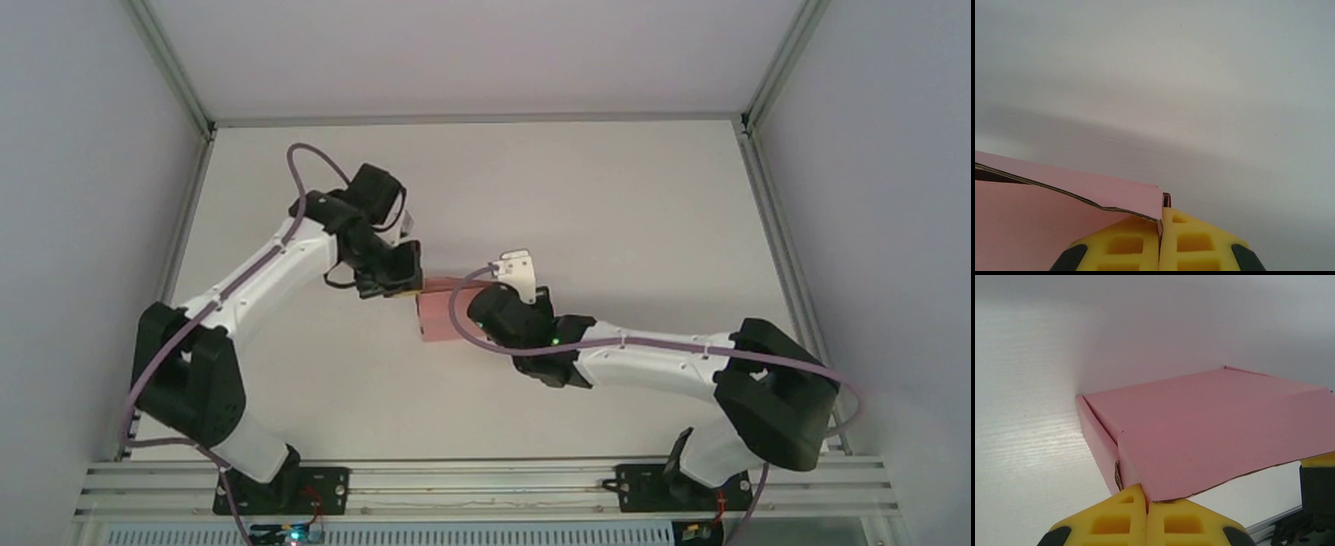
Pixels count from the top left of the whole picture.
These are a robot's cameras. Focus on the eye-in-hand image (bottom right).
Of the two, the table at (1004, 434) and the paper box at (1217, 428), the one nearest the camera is the paper box.
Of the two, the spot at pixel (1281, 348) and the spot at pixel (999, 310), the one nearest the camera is the spot at pixel (999, 310).
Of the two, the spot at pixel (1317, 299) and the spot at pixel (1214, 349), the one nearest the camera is the spot at pixel (1214, 349).
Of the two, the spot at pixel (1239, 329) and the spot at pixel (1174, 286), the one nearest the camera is the spot at pixel (1174, 286).
